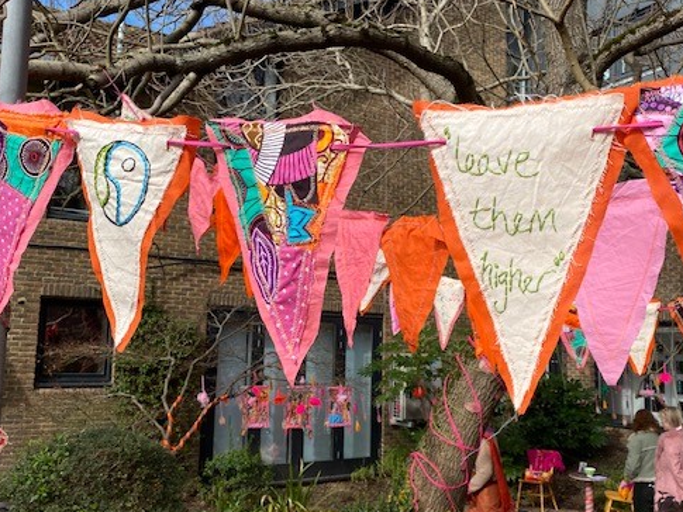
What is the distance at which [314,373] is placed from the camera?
35.5 ft

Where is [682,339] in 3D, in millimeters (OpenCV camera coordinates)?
(6088, 1496, 11391)

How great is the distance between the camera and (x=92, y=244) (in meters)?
3.24

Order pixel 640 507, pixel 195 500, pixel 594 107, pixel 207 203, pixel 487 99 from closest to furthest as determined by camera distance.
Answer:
1. pixel 594 107
2. pixel 207 203
3. pixel 640 507
4. pixel 195 500
5. pixel 487 99

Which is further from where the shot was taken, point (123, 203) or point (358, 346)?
point (358, 346)

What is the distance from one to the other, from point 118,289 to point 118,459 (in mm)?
2233

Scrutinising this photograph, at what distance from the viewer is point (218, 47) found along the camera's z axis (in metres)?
4.41

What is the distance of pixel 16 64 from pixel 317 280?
6.53ft

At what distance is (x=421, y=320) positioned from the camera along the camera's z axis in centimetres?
482

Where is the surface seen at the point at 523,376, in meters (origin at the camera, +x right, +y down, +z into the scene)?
(0.69, 0.46, 2.44)

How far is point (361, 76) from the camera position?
33.5 feet

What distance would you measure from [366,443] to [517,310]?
9.65m

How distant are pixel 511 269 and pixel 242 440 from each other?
27.8 ft

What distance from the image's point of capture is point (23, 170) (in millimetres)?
3280

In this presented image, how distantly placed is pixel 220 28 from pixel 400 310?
326cm

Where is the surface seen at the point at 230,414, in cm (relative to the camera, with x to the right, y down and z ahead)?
(-177, 252, 1022)

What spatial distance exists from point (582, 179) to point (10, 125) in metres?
2.70

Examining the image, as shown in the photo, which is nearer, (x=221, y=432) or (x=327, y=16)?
(x=327, y=16)

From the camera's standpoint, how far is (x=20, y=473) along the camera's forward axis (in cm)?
476

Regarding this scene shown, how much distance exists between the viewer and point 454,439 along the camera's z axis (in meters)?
6.07

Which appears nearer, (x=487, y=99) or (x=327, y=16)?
(x=327, y=16)

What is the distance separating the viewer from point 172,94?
5.46m

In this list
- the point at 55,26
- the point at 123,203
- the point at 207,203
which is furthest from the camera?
the point at 55,26
